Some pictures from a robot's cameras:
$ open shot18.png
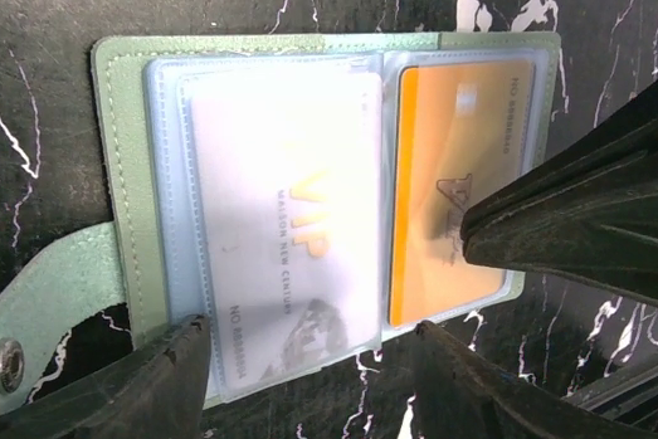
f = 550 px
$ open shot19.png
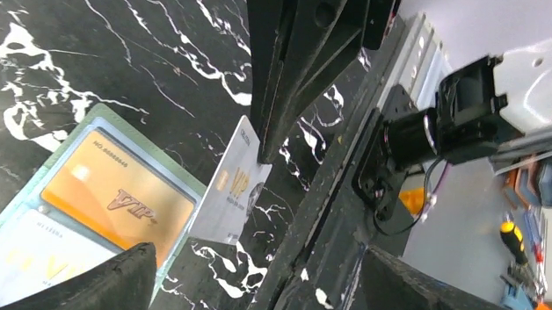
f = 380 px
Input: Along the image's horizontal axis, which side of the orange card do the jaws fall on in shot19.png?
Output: right
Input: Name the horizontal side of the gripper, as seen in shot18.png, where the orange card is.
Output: right
